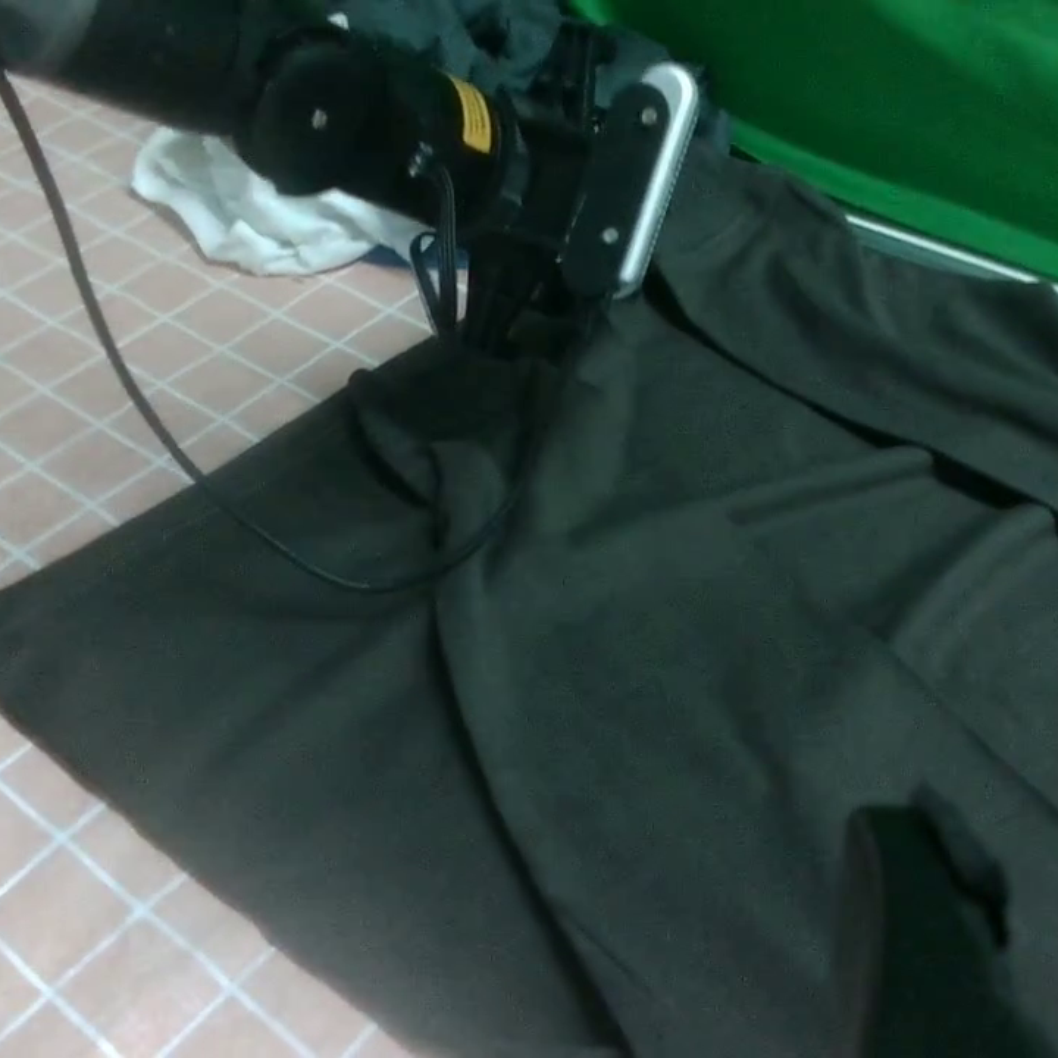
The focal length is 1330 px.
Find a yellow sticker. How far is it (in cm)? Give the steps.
Position in the image: (479, 130)
Endpoints: (468, 82), (482, 153)
Size in the image = sqrt((482 - 468)^2 + (153 - 82)^2) = 72 px
Actual size: about 2.9 cm
Depth = focal length * actual size / size in the image = 1330 * 2.9 / 72 = 53.6 cm
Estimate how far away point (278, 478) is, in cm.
64.0
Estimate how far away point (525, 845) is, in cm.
48.5
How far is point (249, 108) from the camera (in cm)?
47.6
